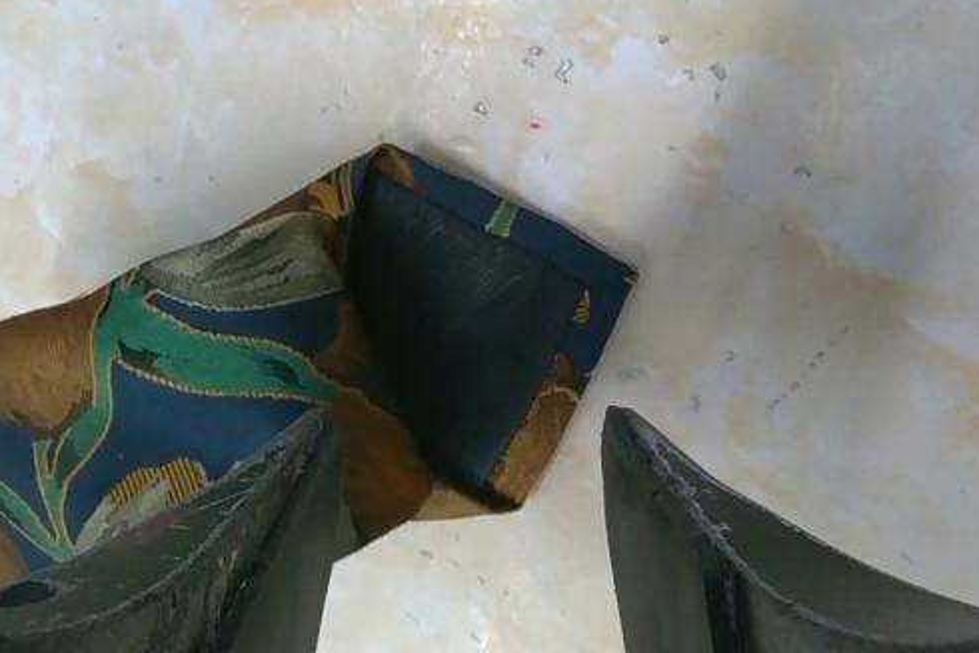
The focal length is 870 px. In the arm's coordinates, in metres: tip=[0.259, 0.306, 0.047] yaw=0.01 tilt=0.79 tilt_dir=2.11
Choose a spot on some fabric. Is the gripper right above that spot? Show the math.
Fabric: pixel (396, 306)
Spot straight below the gripper: (530, 388)
Offset right in the image ≈ -0.030 m
Offset up in the image ≈ 0.014 m
Image right, in the arm's axes = (cos(yaw), sin(yaw)) = (cos(0.01), sin(0.01)) = (1.000, 0.010)
Image up, in the arm's axes = (-sin(yaw), cos(yaw)) = (-0.010, 1.000)
Move = offset right · image right + offset up · image up = -0.030 · (1.000, 0.010) + 0.014 · (-0.010, 1.000) = (-0.030, 0.014) m
New position = tip + move = (0.259, 0.306) + (-0.030, 0.014) = (0.229, 0.320) m
Distance to move = √((-0.030)² + 0.014²) = 0.033 m
Lined up (within 0.02 m)? 0.033 ≥ 0.02, so no
